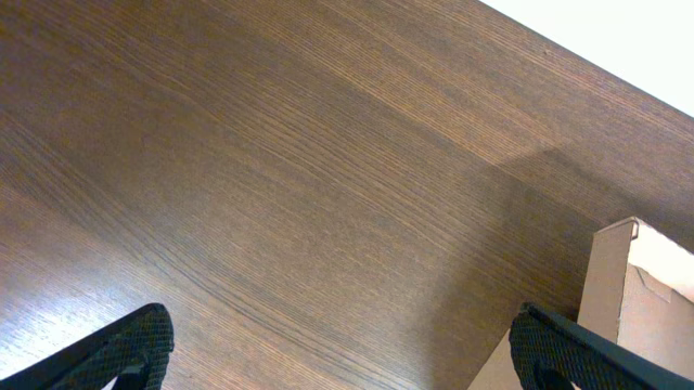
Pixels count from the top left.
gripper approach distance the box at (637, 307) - 6 inches.
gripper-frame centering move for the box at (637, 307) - Right by 10 inches, down by 6 inches.
